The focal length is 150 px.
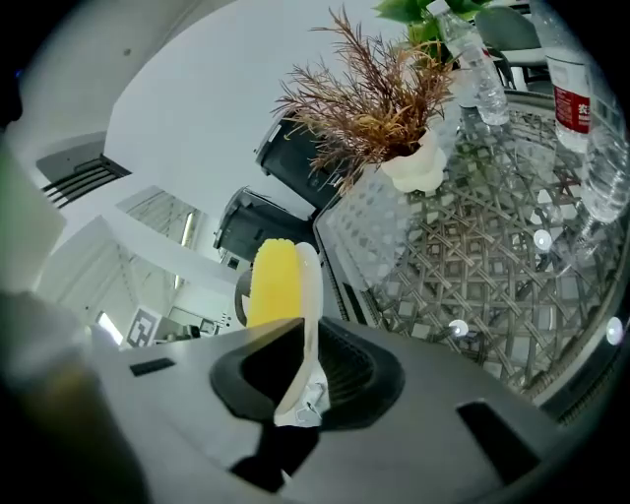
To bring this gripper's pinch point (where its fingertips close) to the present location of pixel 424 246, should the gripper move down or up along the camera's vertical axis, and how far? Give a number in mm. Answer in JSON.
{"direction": "up", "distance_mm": 59}

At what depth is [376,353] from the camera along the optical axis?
62 mm

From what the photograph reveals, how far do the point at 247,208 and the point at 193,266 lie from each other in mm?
838

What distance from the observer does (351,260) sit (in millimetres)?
312

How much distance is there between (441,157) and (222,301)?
21.479 ft

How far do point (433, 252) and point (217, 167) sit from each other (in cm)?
204.8

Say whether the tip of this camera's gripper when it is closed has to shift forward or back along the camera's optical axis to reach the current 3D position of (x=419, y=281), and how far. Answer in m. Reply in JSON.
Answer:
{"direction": "forward", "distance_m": 0.079}

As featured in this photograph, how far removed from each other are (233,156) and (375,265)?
183.8 cm

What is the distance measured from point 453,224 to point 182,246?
1948 mm

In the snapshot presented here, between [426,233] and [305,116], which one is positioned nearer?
[305,116]

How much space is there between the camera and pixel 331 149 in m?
0.230

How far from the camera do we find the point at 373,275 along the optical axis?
0.255m

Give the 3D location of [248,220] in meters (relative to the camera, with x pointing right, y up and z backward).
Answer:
(-0.581, 0.265, -1.211)

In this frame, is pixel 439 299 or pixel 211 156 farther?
pixel 211 156

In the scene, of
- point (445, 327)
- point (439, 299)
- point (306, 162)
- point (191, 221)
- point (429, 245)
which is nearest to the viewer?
point (445, 327)

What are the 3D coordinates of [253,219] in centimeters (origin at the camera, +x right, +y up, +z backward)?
(-54.2, 27.5, -122.7)

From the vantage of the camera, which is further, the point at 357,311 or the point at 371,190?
the point at 371,190

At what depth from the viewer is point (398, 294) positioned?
20.3 centimetres

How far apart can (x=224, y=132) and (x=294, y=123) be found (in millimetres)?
964

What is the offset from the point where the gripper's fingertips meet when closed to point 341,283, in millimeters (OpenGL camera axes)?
(59, -16, -195)

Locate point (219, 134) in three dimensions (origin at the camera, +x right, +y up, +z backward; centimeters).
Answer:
(-103.0, 124.0, -118.0)

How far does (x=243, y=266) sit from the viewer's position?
1.961 metres

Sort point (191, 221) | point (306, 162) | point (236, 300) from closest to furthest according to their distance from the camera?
point (306, 162) → point (236, 300) → point (191, 221)

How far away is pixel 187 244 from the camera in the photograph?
153.44 inches

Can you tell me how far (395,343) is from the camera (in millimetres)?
69

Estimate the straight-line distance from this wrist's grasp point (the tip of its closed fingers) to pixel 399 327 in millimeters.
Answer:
153

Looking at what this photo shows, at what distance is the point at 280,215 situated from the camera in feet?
4.597
